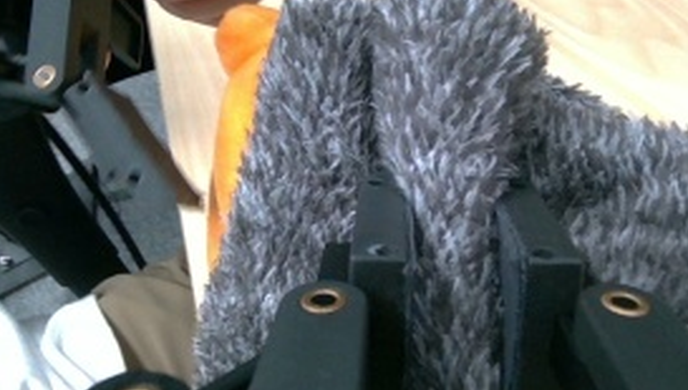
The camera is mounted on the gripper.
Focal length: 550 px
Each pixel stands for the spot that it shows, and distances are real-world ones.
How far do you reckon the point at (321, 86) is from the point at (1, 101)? ~0.335 m
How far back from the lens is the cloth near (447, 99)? ~0.088 m
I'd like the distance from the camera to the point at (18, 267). ~1.334 m
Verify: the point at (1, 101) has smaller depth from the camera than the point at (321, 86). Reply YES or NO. NO
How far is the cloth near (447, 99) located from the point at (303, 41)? ~0.032 m
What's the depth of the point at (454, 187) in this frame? ~0.087 m
